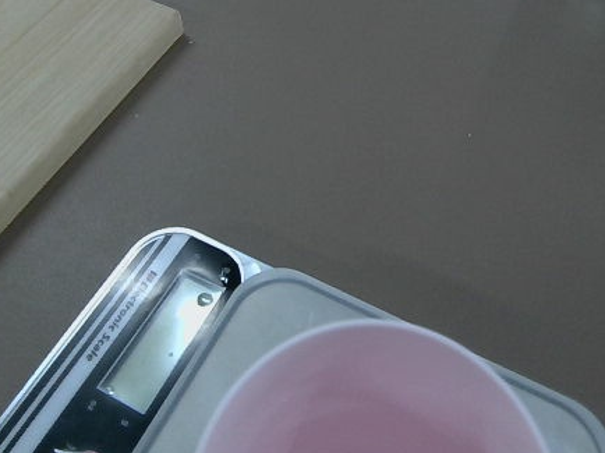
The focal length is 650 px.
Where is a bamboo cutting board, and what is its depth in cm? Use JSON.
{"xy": [20, 48], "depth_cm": 34.5}
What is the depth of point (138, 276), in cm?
26.5
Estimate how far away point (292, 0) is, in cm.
40.4
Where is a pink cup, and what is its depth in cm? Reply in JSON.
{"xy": [365, 399], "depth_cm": 17.3}
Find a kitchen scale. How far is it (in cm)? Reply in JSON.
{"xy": [119, 403], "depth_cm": 23.3}
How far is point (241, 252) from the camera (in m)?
0.273
